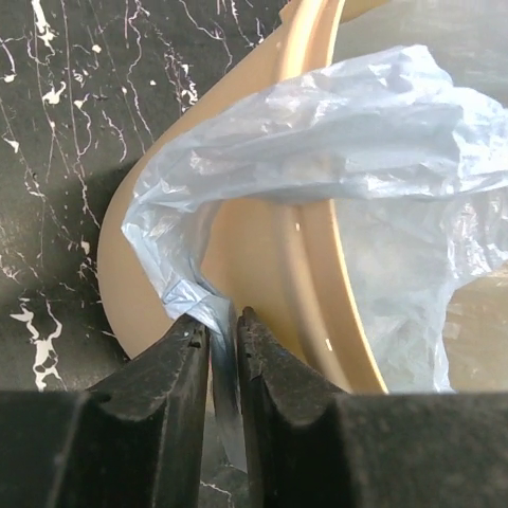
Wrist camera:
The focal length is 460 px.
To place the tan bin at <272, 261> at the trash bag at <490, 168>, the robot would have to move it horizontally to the right in the image.
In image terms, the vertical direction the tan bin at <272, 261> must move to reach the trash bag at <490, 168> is up.
